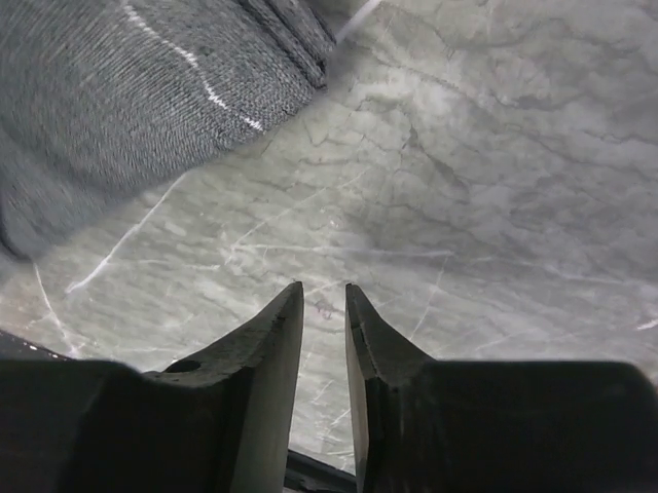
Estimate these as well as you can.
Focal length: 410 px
cloth (x, y) = (123,92)
range to pixel (535,332) (mm) = 173
